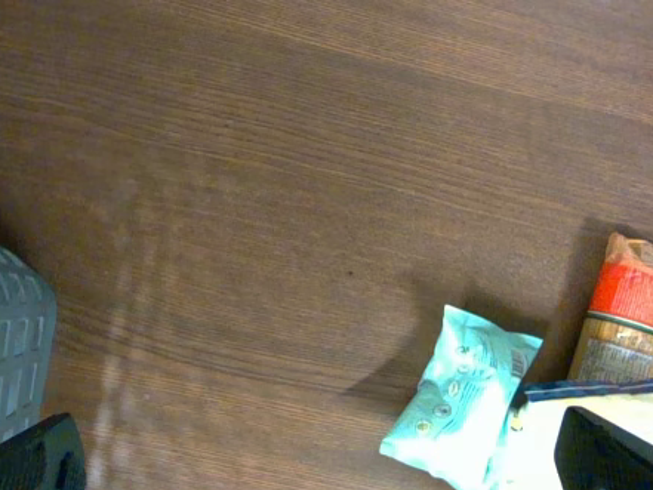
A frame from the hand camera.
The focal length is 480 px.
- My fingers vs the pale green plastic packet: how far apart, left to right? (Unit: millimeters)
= 84 right
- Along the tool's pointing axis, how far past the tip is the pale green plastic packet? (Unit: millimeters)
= 176
